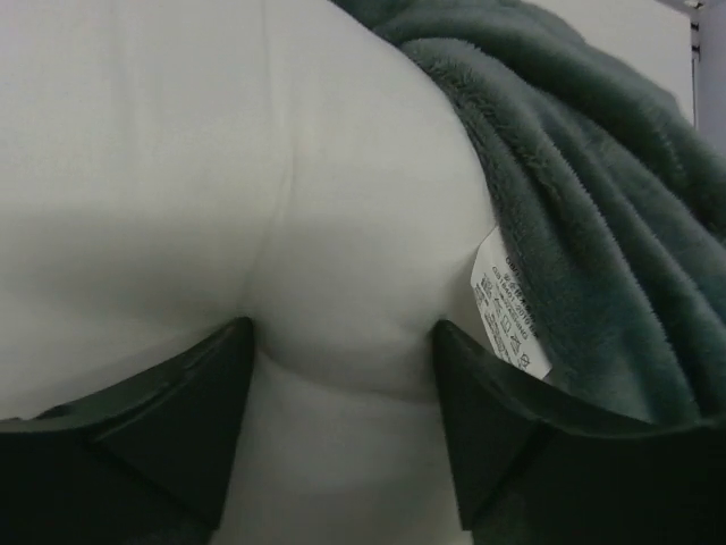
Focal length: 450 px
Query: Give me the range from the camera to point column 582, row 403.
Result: 8.0 centimetres
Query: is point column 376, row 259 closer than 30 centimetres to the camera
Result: yes
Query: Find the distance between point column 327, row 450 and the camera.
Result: 14.2 centimetres
